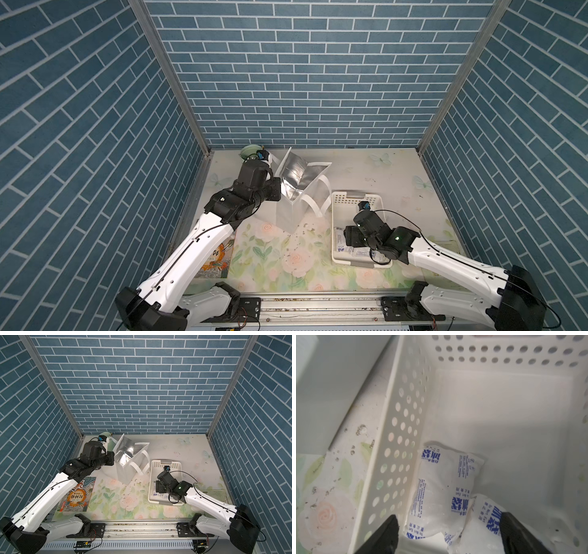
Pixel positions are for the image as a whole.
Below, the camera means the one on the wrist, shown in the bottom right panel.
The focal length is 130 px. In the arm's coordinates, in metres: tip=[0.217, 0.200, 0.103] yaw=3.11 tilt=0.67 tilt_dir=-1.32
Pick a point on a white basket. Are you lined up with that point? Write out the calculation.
White basket: at (502, 369)
Spot straight below the gripper: (459, 499)
Offset right in the picture ~ 0.061 m
Offset up in the picture ~ 0.163 m
Picture right, in the arm's axes = (cos(yaw), sin(yaw)) = (cos(3.11), sin(3.11)) = (-1.000, 0.032)
Picture up, in the arm's axes = (-sin(yaw), cos(yaw)) = (-0.032, -1.000)
Move = offset right * picture right + offset up * picture up = 0.061 * (-1.000, 0.032) + 0.163 * (-0.032, -1.000) = (-0.066, -0.161) m
Goal = tip + move = (0.217, 0.200) + (-0.066, -0.161) = (0.151, 0.039) m
Distance to move = sqrt((-0.066)**2 + (-0.161)**2) = 0.174 m
Lined up (within 0.02 m)? 0.174 >= 0.02, so no
